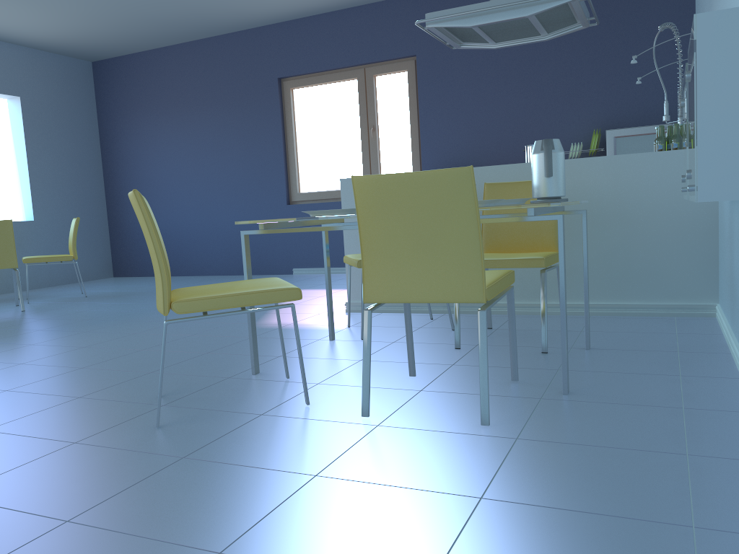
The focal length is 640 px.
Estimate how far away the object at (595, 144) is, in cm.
510.3
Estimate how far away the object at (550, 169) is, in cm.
230.0
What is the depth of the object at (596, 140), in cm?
509.5
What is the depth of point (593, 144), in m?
5.083
